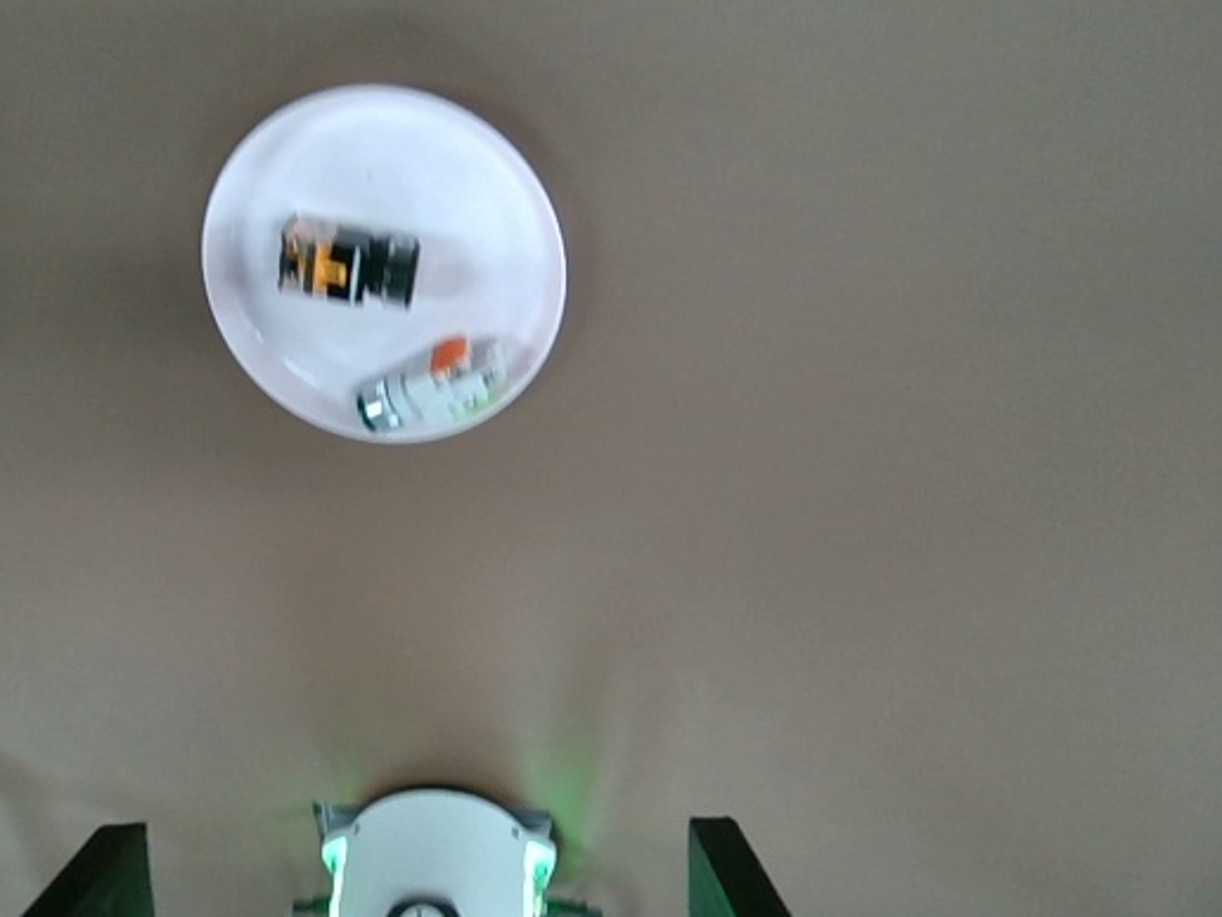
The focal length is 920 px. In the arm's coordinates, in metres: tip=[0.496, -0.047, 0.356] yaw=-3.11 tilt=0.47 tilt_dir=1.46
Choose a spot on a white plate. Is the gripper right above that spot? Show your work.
White plate: at (382, 157)
Where the gripper would land: (497, 230)
Offset right in the image ≈ -0.056 m
Offset up in the image ≈ 0.035 m
Image right, in the arm's axes = (cos(yaw), sin(yaw)) = (cos(-3.11), sin(-3.11)) = (-1.000, -0.032)
Image up, in the arm's axes = (-sin(yaw), cos(yaw)) = (0.032, -1.000)
Move = offset right × image right + offset up × image up = -0.056 × (-1.000, -0.032) + 0.035 × (0.032, -1.000) = (0.057, -0.033) m
Target = tip + move = (0.496, -0.047) + (0.057, -0.033) = (0.553, -0.080) m
Distance to move = √(0.057² + (-0.033)²) = 0.066 m
Lined up (within 0.02 m)? 0.066 ≥ 0.02, so no
